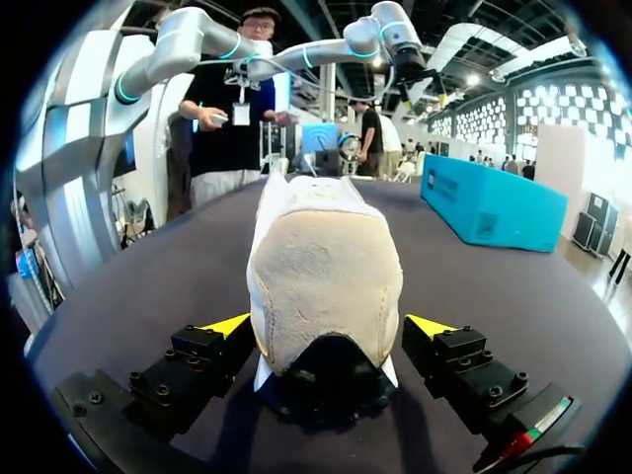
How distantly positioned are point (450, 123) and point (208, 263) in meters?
7.724

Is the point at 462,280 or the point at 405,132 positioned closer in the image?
the point at 462,280

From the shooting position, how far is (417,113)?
18.431ft

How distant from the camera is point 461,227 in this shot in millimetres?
329

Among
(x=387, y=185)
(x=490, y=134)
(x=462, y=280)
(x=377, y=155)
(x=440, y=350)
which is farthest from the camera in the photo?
(x=490, y=134)

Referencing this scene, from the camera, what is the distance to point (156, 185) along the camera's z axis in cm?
212.1

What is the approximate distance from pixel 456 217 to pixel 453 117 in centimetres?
753.2

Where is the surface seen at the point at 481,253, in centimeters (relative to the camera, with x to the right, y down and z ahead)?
(25.5, 1.8, 28.2)

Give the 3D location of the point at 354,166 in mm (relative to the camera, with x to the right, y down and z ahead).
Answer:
(358, -1131, 2921)

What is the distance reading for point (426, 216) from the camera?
430 mm

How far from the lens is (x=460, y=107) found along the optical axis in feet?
15.652

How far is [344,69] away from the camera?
4974mm

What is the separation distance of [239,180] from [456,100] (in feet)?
24.516

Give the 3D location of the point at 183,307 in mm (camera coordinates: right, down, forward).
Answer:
(-153, 68, 170)

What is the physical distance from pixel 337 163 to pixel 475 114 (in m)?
5.742

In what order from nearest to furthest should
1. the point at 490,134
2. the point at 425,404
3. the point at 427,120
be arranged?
1. the point at 425,404
2. the point at 490,134
3. the point at 427,120

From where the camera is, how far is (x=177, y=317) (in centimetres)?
15.7

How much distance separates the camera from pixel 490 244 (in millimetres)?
302

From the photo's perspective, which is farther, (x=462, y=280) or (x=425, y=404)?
(x=462, y=280)

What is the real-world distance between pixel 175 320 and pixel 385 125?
283.3 centimetres

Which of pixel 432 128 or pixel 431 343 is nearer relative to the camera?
pixel 431 343

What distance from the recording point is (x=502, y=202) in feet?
0.869

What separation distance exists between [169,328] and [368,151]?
2.824m
